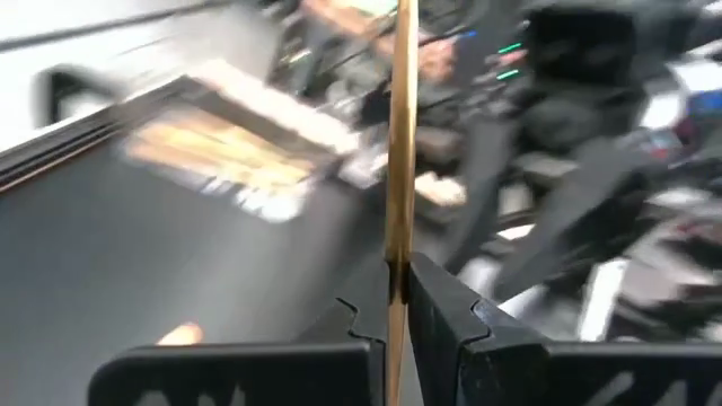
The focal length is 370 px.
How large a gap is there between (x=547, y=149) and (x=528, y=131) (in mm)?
13

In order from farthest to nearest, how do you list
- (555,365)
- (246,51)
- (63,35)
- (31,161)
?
1. (246,51)
2. (63,35)
3. (31,161)
4. (555,365)

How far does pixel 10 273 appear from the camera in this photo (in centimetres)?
27.9

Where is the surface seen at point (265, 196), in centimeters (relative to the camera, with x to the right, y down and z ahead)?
(-12.9, -1.3, 47.6)

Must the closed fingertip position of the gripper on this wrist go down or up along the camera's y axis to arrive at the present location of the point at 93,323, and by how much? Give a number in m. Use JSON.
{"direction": "down", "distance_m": 0.071}

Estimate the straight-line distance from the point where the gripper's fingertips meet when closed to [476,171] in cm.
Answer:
8.1

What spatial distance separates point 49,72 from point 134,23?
2.80m

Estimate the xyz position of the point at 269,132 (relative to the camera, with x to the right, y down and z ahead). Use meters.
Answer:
(-0.154, -0.119, 0.588)

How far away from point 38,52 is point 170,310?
237.5 centimetres

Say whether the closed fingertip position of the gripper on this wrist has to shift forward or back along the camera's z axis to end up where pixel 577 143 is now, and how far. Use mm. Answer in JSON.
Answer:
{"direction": "forward", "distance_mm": 62}

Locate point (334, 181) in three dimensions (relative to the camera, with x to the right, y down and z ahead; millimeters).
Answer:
(-48, -41, 587)

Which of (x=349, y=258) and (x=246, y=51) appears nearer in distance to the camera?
(x=349, y=258)

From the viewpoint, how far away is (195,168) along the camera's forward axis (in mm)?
454

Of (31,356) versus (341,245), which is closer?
(31,356)

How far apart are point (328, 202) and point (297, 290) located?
0.18 metres

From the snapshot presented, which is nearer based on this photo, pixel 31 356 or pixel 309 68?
pixel 31 356

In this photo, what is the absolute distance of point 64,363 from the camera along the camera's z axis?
0.25m

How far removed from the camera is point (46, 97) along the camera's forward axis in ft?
1.40

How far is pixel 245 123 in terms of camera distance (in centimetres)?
57.4

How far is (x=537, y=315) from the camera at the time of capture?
1.831 ft

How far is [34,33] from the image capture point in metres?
2.01

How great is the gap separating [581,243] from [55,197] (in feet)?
1.41

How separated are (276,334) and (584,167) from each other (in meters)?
0.29

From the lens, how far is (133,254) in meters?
0.34

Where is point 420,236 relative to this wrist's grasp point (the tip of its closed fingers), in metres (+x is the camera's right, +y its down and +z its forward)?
(0.078, 0.028, 0.470)

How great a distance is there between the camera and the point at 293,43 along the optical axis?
2507 mm

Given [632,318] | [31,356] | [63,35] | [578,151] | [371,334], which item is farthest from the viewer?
[63,35]
